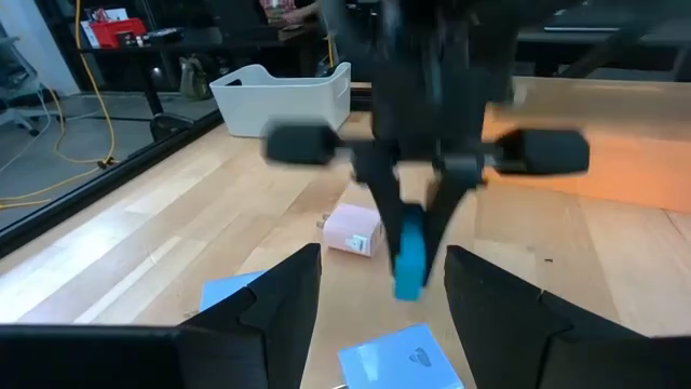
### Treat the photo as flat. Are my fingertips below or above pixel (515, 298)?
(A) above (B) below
(A) above

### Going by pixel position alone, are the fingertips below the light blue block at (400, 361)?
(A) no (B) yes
(A) no

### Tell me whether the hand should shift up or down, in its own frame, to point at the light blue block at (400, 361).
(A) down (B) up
(A) down

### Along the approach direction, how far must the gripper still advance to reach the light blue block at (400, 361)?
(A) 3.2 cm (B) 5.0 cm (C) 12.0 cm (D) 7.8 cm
(B) 5.0 cm

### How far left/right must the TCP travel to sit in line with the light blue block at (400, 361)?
1.7 cm right

